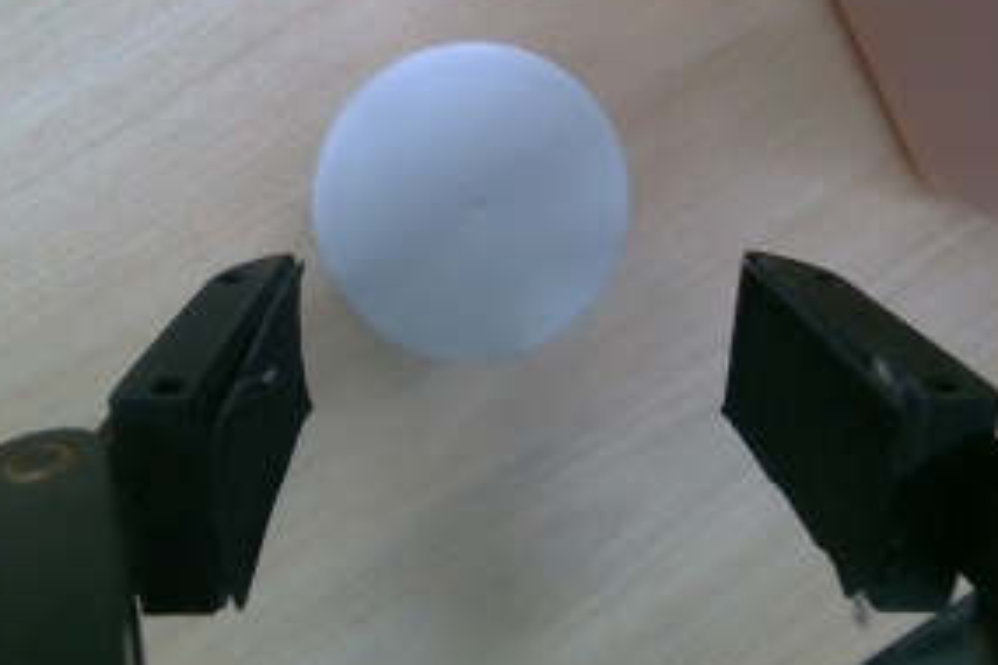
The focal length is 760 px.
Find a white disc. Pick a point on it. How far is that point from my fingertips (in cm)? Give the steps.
Where the fingertips would meet: at (509, 309), depth ~ 11.4 cm
White disc: at (474, 180), depth ~ 9.3 cm
Ahead = object depth - fingertip depth = 9.3 - 11.4 = -2.1 cm
Right of the fingertips ~ -0.6 cm
Down from the fingertips ~ -1.7 cm
Distance = sqrt(ahead**2 + right**2 + down**2) = sqrt((-2.1)**2 + (-0.6)**2 + (-1.7)**2) = 2.8 cm
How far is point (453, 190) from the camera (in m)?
0.09
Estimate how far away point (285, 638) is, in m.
0.16
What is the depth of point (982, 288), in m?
0.17
